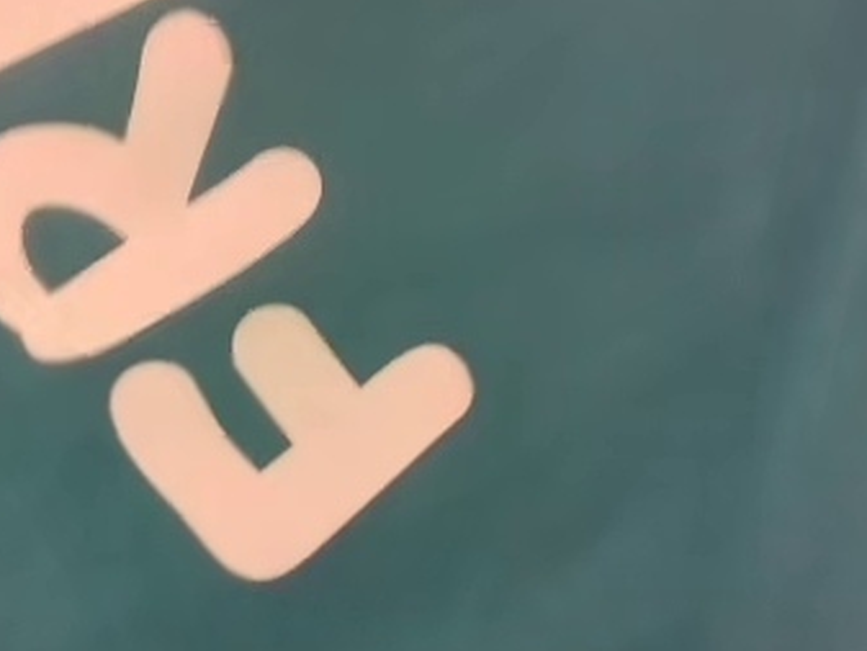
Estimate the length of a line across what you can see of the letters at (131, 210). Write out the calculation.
Real size ≈ 2.8 cm
Edge pixels: (71, 125), (194, 299)
Size in pixels = √((194 − 71)² + (299 − 125)²) = 213 px
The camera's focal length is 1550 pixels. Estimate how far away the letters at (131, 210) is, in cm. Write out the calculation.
Depth = focal length × real size ÷ size in pixels = 1550 × 2.8 ÷ 213 = 20.4 cm
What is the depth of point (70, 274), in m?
0.204
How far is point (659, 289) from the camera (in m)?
0.233
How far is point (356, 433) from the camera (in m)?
0.214
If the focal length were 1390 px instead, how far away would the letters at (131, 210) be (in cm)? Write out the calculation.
Depth = focal length × real size ÷ size in pixels = 1390 × 2.8 ÷ 213 = 18.3 cm
